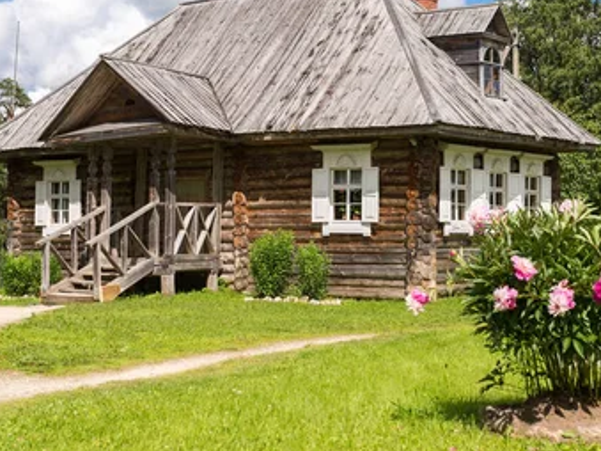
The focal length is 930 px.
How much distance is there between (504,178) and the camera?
65.9 feet

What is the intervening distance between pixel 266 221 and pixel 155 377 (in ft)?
31.7

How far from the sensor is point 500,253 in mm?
6477

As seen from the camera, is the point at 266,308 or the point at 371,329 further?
the point at 266,308

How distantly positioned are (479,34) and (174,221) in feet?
25.9

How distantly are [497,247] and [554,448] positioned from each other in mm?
1419

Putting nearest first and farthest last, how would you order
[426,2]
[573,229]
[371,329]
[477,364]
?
1. [573,229]
2. [477,364]
3. [371,329]
4. [426,2]

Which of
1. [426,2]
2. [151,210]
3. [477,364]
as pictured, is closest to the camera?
[477,364]

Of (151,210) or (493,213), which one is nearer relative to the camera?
(493,213)

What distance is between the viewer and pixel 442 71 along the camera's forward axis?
1965cm

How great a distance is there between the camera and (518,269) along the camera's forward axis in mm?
5885

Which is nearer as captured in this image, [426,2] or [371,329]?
[371,329]

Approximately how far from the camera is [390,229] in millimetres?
18261

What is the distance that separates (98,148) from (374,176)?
6.37 meters

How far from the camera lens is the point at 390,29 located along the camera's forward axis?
20.4m

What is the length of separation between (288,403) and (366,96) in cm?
1151

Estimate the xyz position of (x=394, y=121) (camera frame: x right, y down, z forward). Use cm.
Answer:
(178, -196, 1742)

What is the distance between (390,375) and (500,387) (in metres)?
1.29

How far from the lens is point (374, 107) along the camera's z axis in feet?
59.4

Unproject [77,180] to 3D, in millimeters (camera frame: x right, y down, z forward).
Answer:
(-5364, -1094, 22616)

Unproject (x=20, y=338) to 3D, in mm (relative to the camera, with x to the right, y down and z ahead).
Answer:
(-3959, 1591, 13408)

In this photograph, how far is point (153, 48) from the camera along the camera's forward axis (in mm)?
24755

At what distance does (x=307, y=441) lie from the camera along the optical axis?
6624 mm
